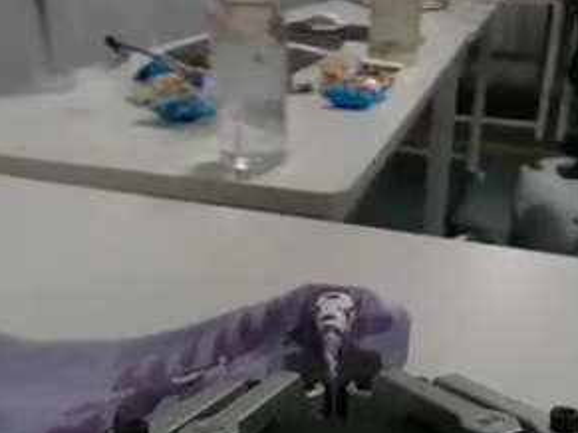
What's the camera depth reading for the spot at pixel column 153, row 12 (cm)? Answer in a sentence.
The depth of the spot at pixel column 153, row 12 is 259.0 centimeters.
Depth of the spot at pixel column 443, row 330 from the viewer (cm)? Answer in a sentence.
Looking through the camera, the spot at pixel column 443, row 330 is about 40.1 centimeters away.
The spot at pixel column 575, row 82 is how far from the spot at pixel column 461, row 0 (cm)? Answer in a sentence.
The 3D distance between the spot at pixel column 461, row 0 and the spot at pixel column 575, row 82 comes to 71.9 centimeters.
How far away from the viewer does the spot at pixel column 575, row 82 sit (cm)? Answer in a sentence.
Along the camera's viewing axis, the spot at pixel column 575, row 82 is 277.2 centimeters out.
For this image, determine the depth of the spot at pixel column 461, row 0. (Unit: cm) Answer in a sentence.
Seen from the camera, the spot at pixel column 461, row 0 lies at a depth of 243.0 centimeters.
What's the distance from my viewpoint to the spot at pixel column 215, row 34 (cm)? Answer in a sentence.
From where the picture was taken, the spot at pixel column 215, row 34 is about 64.6 centimeters away.
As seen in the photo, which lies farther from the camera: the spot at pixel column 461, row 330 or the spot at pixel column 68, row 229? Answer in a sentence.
Given the spot at pixel column 461, row 330 and the spot at pixel column 68, row 229, the farther one from the lens is the spot at pixel column 68, row 229.
